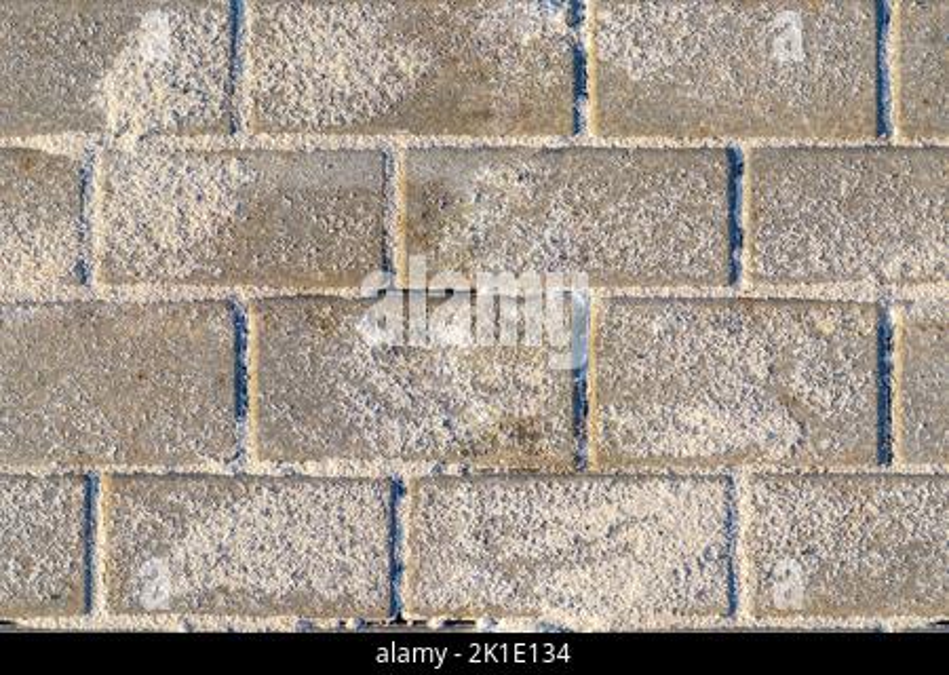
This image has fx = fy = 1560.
- max dimension of the beige block at x=574, y=214: 19.5cm
